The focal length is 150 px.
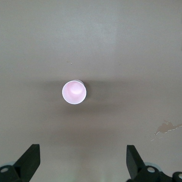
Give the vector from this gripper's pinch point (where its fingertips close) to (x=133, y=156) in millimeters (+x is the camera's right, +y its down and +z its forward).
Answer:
(44, -8, -39)

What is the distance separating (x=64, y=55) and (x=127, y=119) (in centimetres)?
33.9

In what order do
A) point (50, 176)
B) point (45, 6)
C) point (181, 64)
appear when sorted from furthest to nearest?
1. point (50, 176)
2. point (181, 64)
3. point (45, 6)

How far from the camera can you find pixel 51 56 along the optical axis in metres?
0.513

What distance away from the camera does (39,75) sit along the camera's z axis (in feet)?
1.739

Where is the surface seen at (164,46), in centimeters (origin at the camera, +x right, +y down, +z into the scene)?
(25.8, -15.4, 50.8)

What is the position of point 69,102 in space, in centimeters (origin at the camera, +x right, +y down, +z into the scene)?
(-6.9, 3.6, 47.1)

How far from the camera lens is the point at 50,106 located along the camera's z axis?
1.836 ft

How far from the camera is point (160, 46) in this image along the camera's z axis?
19.98 inches

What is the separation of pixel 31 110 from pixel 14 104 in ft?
0.223

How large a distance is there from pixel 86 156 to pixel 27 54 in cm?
46.1

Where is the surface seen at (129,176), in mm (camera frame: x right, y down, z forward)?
(173, 386, 648)

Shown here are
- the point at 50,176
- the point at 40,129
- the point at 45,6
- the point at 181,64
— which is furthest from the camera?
the point at 50,176

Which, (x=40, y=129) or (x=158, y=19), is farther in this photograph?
(x=40, y=129)

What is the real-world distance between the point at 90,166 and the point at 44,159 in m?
0.199

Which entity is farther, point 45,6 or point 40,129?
point 40,129

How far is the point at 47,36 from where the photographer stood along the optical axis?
496mm

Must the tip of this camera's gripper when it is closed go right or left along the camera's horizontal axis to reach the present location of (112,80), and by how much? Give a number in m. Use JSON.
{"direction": "right", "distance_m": 0.085}

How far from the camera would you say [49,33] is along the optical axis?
1.621ft

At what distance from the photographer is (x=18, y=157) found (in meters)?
0.616

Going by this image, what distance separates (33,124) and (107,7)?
0.503m

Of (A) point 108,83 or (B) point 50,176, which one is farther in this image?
(B) point 50,176

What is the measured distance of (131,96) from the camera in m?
0.553

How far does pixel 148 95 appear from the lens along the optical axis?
55.3 cm

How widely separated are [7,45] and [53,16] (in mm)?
186

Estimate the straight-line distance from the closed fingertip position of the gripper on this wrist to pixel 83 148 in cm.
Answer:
47.9

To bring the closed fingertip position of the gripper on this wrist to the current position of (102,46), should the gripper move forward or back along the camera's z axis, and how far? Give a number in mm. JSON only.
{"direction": "forward", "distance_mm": 342}
